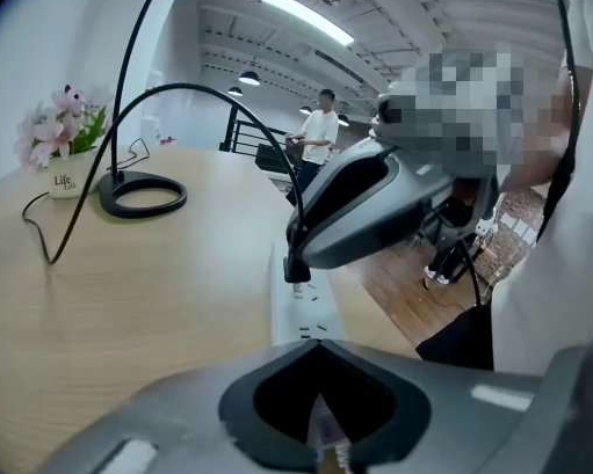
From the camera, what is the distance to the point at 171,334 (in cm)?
11.1

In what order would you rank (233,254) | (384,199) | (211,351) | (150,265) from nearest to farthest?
1. (384,199)
2. (211,351)
3. (150,265)
4. (233,254)

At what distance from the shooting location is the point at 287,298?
0.483ft

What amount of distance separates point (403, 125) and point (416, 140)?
16 mm

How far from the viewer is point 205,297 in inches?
5.89

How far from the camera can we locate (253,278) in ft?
0.618

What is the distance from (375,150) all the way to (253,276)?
0.170m

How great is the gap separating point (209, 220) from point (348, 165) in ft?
0.690

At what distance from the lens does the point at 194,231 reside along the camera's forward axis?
0.217 metres

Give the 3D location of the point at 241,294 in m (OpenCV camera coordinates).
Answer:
(-0.055, 0.057, 0.166)

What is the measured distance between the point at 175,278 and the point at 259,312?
0.089 m

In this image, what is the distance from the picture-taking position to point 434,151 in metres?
0.085

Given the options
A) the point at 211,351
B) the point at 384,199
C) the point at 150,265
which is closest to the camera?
the point at 384,199

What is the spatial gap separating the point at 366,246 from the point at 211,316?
136 mm

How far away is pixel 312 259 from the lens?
3.85 inches

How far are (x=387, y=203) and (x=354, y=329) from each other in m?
0.141

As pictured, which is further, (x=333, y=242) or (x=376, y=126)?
(x=376, y=126)

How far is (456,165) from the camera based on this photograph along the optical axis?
7.6 cm

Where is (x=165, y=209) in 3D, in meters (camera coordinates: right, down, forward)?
(-0.189, -0.042, 0.223)

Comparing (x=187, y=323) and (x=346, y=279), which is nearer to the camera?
(x=187, y=323)

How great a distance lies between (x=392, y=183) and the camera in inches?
3.55

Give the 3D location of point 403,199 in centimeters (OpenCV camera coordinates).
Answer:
(5.7, -2.1, 8.4)

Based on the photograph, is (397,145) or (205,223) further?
(205,223)
